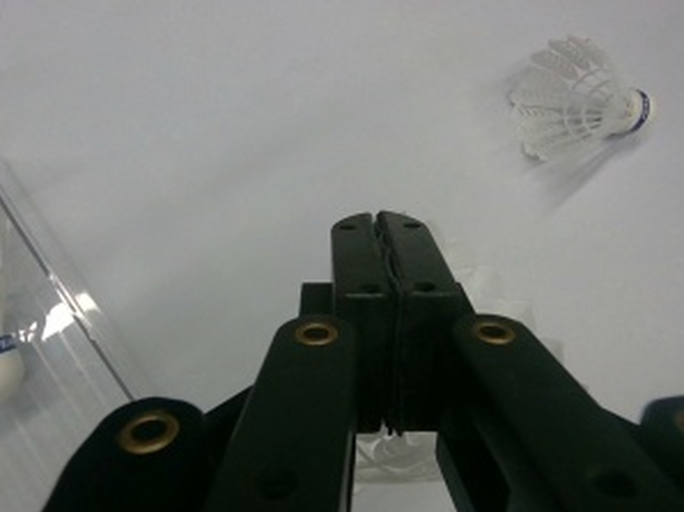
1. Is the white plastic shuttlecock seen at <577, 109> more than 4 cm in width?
Yes
